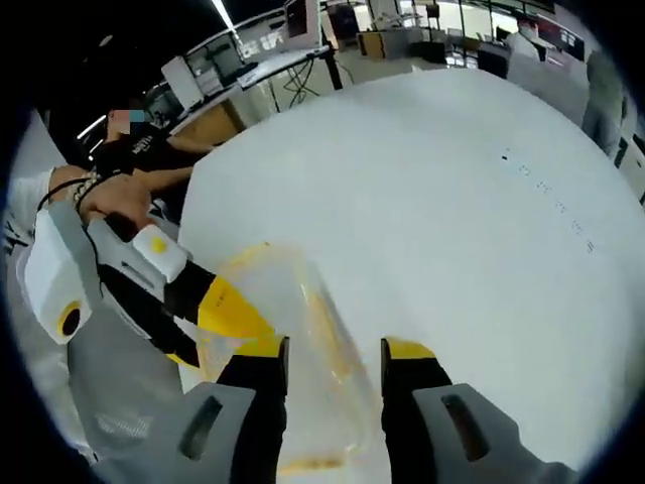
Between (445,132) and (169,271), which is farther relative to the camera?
(445,132)

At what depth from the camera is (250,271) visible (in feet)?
0.837

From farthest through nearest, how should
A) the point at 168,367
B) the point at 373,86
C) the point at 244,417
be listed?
the point at 373,86 > the point at 168,367 > the point at 244,417

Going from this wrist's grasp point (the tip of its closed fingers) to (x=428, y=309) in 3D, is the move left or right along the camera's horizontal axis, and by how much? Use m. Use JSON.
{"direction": "right", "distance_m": 0.081}

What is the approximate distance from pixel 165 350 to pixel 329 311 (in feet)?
0.539

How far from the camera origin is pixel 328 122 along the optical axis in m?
0.409

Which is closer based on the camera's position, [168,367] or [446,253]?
[446,253]

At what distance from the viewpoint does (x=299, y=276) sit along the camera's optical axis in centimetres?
23.3

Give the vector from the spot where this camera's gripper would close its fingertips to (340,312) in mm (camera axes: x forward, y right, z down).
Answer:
(74, -2, 10)

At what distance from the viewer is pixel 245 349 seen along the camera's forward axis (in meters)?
0.086

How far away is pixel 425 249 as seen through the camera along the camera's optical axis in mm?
210

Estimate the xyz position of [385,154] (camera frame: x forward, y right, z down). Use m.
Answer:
(0.303, 0.085, -0.140)

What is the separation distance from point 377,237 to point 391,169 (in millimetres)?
116

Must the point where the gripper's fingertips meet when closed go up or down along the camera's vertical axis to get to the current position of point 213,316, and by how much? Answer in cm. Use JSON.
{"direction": "up", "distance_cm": 2.2}

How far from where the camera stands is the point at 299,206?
0.290 m

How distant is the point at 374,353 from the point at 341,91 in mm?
656

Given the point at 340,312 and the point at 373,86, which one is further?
the point at 373,86

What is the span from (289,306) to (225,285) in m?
0.132

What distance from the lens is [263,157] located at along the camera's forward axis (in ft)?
1.304

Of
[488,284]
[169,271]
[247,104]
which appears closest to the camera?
[169,271]

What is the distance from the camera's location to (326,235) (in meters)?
0.253

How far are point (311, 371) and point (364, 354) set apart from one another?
0.172ft

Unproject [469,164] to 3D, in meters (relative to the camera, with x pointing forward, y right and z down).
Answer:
(0.254, 0.207, -0.120)

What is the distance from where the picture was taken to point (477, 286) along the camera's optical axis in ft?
0.569

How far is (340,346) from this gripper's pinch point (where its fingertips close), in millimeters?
68

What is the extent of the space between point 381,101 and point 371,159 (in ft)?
0.827

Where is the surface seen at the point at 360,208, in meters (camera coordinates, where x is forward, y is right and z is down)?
(0.260, 0.037, -0.046)
